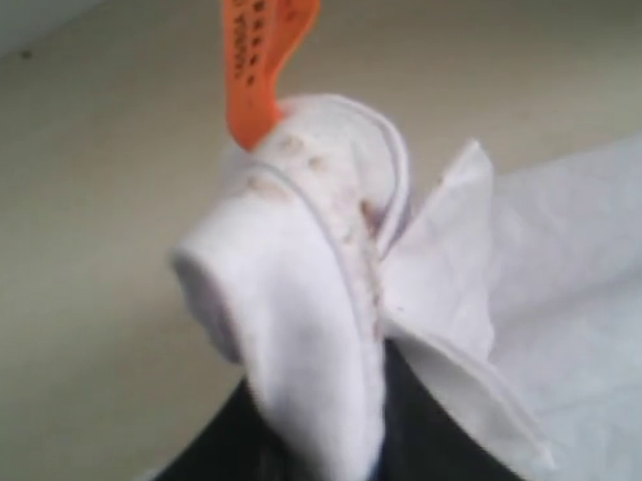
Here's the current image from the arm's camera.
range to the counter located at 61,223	45 cm
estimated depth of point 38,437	41 cm
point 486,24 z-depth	38 cm
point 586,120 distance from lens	34 cm
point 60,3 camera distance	50 cm
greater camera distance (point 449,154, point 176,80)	Point 176,80
